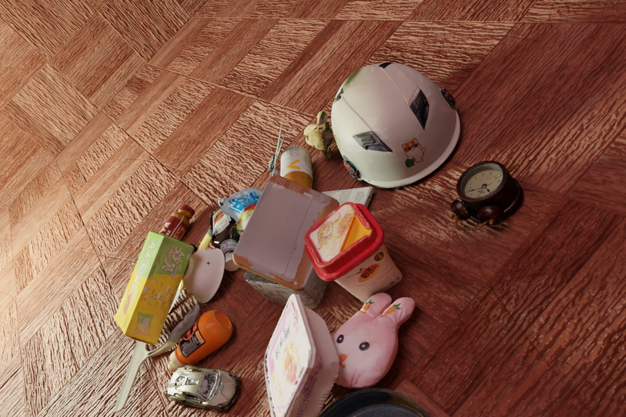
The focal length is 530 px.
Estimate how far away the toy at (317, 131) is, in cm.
114.3
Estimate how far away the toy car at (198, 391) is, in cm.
92.3
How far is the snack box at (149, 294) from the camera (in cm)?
109.9
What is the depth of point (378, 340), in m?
0.73
